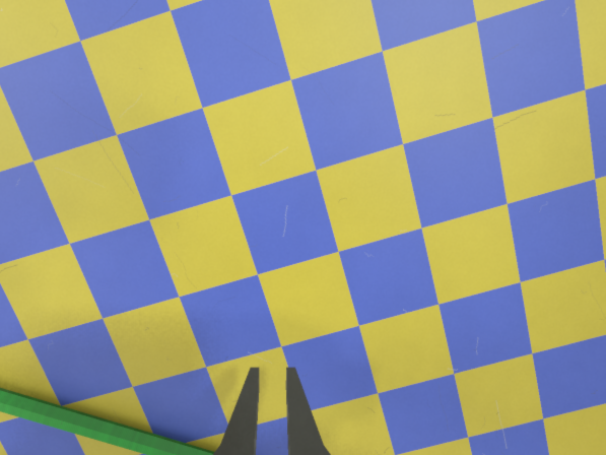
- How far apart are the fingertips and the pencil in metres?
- 0.075 metres
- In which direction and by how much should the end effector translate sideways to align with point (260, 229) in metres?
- left: 0.004 metres
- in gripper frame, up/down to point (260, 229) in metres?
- up: 0.037 metres
